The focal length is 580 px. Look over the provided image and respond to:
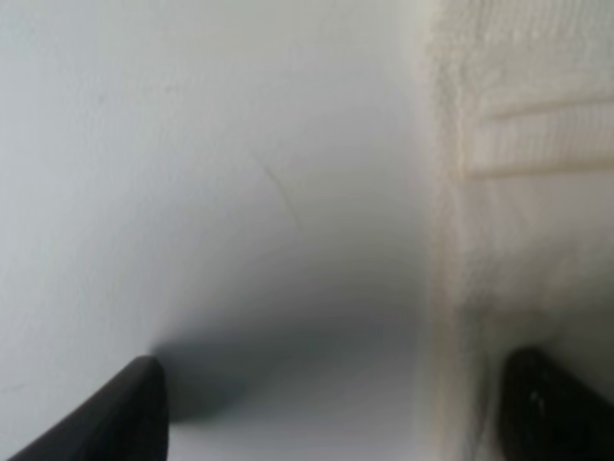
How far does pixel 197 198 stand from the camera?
4.13 inches

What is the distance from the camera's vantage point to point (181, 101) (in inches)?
3.92

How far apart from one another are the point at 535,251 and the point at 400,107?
0.037 m

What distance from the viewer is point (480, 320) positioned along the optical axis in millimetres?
113

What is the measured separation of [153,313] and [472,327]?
6.2 centimetres

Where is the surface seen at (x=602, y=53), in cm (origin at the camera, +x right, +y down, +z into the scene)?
(4.8, -2.8, 9.5)

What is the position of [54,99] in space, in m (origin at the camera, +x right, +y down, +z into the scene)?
(-0.043, -0.022, 0.100)

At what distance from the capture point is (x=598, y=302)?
0.111 m

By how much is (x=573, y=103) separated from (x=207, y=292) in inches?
2.85

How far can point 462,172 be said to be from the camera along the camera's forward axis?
104 mm

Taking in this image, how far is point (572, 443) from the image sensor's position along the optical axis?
0.089m

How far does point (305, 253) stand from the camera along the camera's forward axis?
0.108 meters

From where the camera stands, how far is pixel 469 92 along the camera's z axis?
99mm

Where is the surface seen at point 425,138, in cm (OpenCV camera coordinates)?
(2.1, -1.5, 10.1)

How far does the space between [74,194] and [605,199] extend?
0.311ft

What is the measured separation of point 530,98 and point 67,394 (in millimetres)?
105

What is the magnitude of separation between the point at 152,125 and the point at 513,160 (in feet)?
0.208

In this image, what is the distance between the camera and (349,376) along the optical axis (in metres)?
0.119
